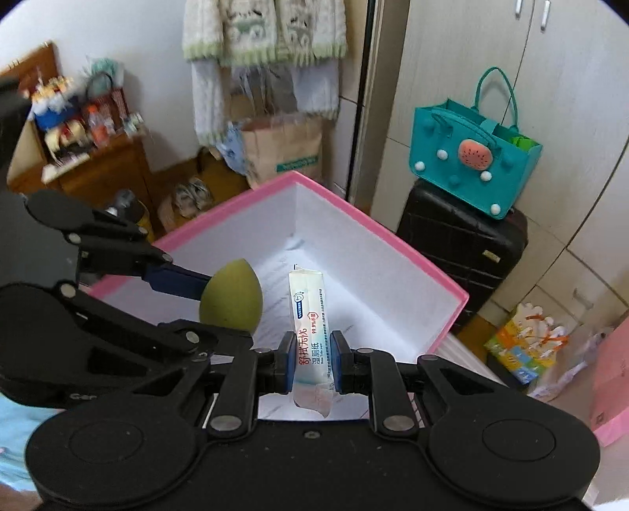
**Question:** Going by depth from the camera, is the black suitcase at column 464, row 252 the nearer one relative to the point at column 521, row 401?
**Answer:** no

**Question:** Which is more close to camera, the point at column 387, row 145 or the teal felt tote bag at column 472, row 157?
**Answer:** teal felt tote bag at column 472, row 157

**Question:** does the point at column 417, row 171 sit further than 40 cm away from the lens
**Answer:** yes

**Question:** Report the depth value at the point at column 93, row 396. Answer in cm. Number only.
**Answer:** 7.0

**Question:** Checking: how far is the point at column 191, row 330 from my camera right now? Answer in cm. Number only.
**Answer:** 13.3

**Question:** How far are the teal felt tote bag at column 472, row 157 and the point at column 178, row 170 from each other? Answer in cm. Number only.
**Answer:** 149.6

